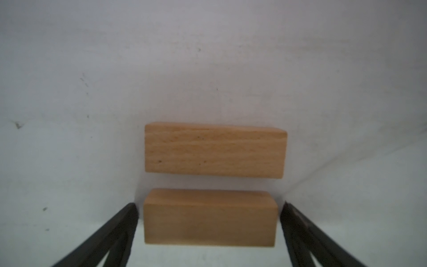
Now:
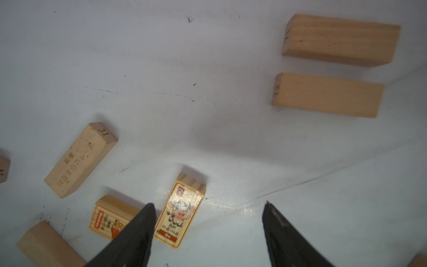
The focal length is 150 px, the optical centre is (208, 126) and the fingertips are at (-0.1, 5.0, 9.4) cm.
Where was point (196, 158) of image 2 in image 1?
out of view
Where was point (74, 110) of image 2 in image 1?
out of view
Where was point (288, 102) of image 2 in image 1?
[158, 240]
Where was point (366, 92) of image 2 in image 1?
[257, 219]
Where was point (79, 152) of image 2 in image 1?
out of view
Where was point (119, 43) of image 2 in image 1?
out of view
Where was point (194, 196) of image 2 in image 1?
out of view
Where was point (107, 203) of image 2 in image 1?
out of view
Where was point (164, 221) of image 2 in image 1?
out of view
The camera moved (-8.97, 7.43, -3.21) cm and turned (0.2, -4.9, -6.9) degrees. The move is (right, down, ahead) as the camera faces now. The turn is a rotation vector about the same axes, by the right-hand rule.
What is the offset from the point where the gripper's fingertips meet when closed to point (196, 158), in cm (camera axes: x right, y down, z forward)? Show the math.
Match in image 1: out of view, so can't triangulate
Estimated depth ≈ 14.5 cm
Right of the camera ≈ -1.2 cm
Down from the camera ≈ 2.9 cm
Offset = (right, down, depth) - fingertips = (-1.2, 2.9, 14.5) - (-0.1, 5.0, 9.4) = (-1.1, -2.1, 5.1) cm
If I closed now, would that point be between the fingertips? no
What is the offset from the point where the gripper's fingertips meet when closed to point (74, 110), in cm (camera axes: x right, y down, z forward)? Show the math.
Match in image 1: out of view, so can't triangulate
Estimated depth ≈ 15.0 cm
Right of the camera = (x - centre x) × depth / focal length = (74 - 208) × 15.0 / 150 = -13.4 cm
Down from the camera = (y - centre y) × depth / focal length = (110 - 126) × 15.0 / 150 = -1.6 cm
Offset = (right, down, depth) - fingertips = (-13.4, -1.6, 15.0) - (-0.1, 5.0, 9.4) = (-13.3, -6.6, 5.6) cm
If I closed now, would that point be between the fingertips? no
